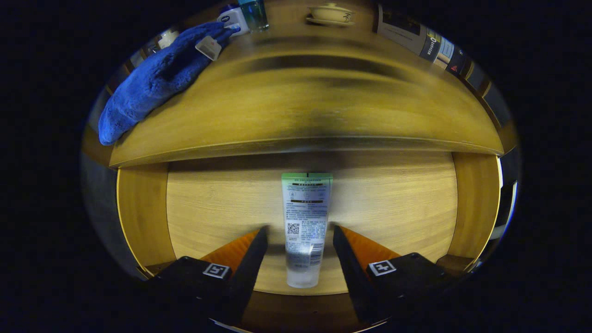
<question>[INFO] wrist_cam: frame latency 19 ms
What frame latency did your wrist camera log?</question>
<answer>The logged frame latency was 19 ms.</answer>
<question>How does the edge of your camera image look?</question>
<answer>Black, outside a rounded fisheye view</answer>
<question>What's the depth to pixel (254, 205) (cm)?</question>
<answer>17.5</answer>
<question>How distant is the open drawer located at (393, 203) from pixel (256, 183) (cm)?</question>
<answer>17.0</answer>
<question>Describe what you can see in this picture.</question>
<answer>A pale tube with a green end and printed text lies in an open wooden drawer between my gripper's two fingers, with a blue cloth and other items on the wooden top above.</answer>
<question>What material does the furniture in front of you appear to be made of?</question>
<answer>Light brown wood</answer>
